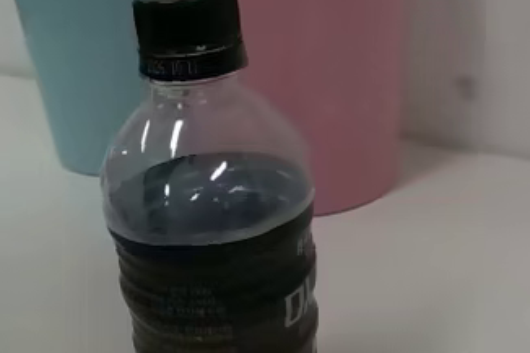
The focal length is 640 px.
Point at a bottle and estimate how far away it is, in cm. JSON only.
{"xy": [215, 251], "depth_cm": 18.4}
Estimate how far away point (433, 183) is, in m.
0.467
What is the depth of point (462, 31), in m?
0.468
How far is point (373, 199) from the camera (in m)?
0.452
